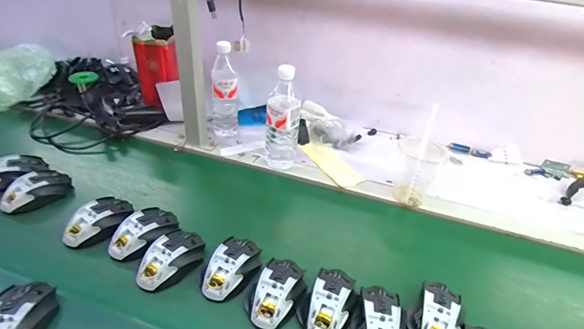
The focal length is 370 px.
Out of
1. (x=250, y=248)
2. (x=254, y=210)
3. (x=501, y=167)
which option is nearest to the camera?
(x=250, y=248)

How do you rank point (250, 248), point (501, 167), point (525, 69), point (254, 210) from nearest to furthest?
point (250, 248), point (254, 210), point (525, 69), point (501, 167)

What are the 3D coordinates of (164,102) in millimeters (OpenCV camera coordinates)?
(-314, -152, 898)

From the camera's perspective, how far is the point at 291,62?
1.002 meters

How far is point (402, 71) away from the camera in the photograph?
3.012 feet

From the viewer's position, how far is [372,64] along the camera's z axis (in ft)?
3.081

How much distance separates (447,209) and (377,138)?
0.290m

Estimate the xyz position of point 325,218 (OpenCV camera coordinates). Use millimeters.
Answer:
(65, 104, 708)

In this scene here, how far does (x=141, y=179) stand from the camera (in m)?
0.782

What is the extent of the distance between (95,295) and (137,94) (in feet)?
2.153

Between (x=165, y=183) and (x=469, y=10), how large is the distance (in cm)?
75.1

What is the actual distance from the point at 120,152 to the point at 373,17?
68.4cm

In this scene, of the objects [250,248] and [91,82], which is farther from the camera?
[91,82]

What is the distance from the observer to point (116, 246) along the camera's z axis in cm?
59.8

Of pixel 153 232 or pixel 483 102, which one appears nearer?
pixel 153 232

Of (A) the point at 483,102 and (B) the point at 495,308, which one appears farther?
(A) the point at 483,102

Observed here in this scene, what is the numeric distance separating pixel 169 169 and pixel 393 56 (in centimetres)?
60.0

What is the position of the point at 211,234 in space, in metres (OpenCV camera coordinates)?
(-0.155, 0.134, 0.702)

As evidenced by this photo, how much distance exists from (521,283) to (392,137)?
47.0 centimetres

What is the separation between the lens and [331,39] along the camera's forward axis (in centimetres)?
95.0

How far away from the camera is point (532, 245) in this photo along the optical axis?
70.5 centimetres

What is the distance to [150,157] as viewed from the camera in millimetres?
861

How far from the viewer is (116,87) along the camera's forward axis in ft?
3.393
